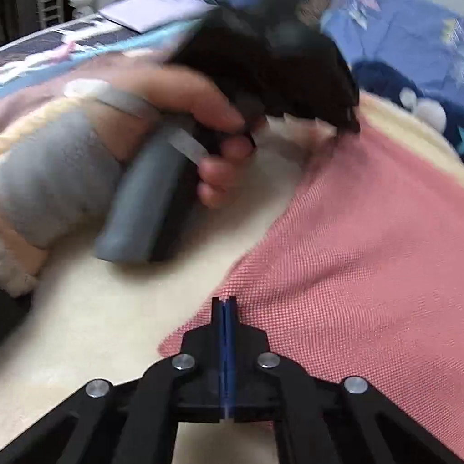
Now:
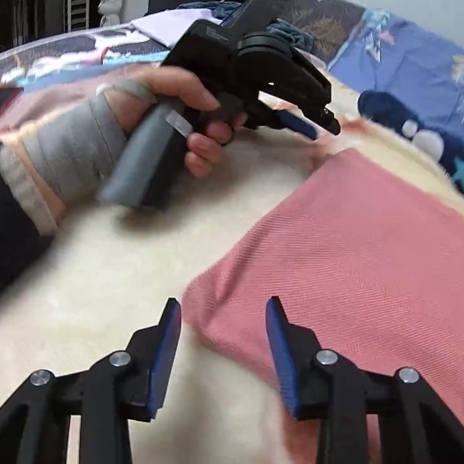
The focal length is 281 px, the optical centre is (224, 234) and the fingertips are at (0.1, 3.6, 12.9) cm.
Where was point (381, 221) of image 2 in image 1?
[394, 216]
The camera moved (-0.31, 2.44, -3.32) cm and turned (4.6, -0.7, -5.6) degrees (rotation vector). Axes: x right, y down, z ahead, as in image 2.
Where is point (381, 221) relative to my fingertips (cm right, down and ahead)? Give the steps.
Match in image 1: (394, 216)
Lens distortion: significant, but it mostly cancels in the depth
Without the rotation = (394, 216) rotated by (-4.6, 0.7, 5.6) degrees = (399, 255)
Disparity in y = 255 - 221 = 34 px
Pixels from centre = 255 - 234 = 21 px
Depth = (focal length * move down - pixels from centre * move ahead) / disparity = (281 * 2.44 - 21 * (-3.32)) / 34 = (685.64 - (-69.72)) / 34 = 755.36 / 34 = 22.2 cm
Right of the camera: about 13.9 cm
Down from the camera: about -1.2 cm
From the fingertips = (right, down, depth) - fingertips = (13.9, -1.2, 22.2) - (0.1, 3.6, 12.9) = (13.8, -4.8, 9.3) cm
If I closed now, would that point be between the fingertips? no
